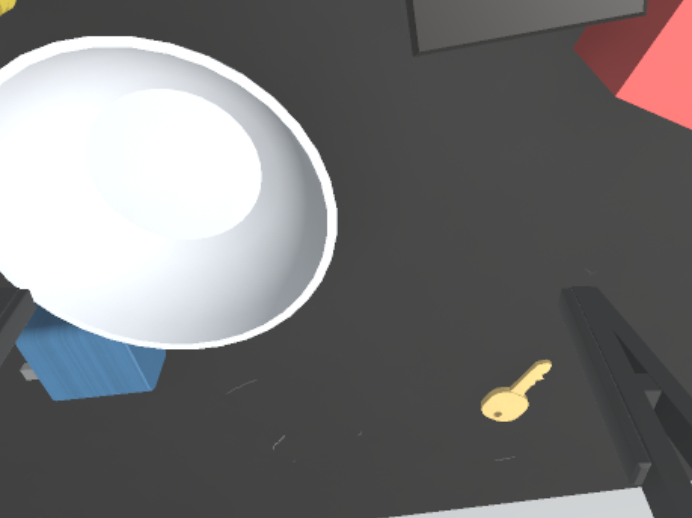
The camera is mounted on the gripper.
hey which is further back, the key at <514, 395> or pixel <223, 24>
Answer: The key at <514, 395>, by depth.
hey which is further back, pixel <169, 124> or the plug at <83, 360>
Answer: The plug at <83, 360>, by depth.
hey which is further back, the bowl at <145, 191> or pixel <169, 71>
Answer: The bowl at <145, 191>, by depth.
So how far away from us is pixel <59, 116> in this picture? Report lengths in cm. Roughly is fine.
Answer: Looks like 19 cm.
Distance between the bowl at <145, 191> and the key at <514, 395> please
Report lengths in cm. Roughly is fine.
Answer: Somewhere around 19 cm.
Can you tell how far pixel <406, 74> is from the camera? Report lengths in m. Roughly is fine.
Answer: The depth is 0.19 m.
